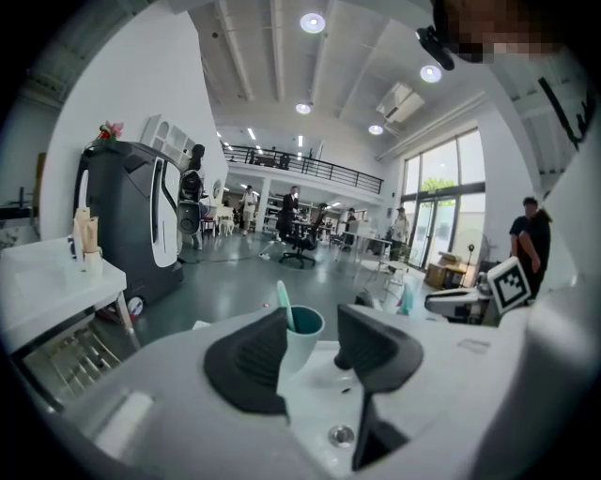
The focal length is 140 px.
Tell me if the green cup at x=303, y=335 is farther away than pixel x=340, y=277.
No.
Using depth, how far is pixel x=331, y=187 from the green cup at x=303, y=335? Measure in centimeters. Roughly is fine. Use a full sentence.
The actual distance between pixel x=331, y=187 and the green cup at x=303, y=335 is close to 574 centimeters.
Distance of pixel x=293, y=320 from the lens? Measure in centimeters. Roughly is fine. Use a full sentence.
Relative to the camera, pixel x=293, y=320 sits at a depth of 26 centimeters.
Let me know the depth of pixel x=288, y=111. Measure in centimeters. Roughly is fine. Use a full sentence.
Pixel x=288, y=111 sits 474 centimeters from the camera.
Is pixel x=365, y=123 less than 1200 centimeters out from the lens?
Yes.
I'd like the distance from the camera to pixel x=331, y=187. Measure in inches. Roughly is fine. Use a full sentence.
Relative to the camera, pixel x=331, y=187 sits at a depth of 213 inches.
